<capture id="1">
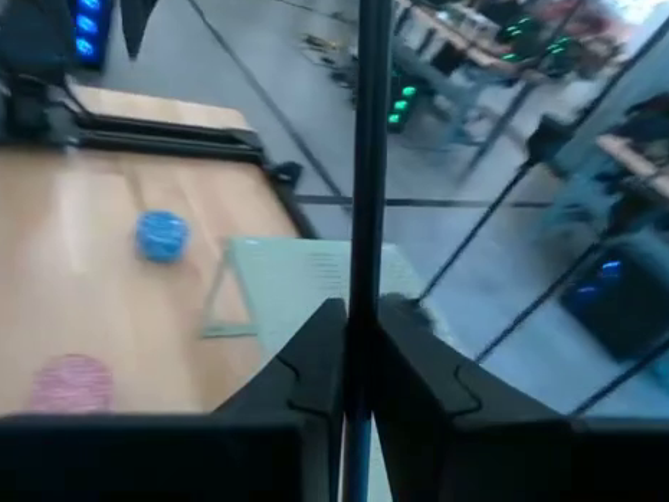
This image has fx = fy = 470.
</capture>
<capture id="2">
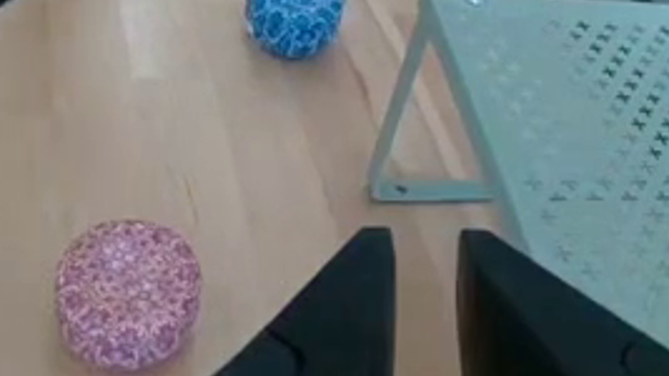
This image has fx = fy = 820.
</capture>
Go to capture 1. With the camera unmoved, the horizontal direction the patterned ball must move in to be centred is right.
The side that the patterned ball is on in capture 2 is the left.
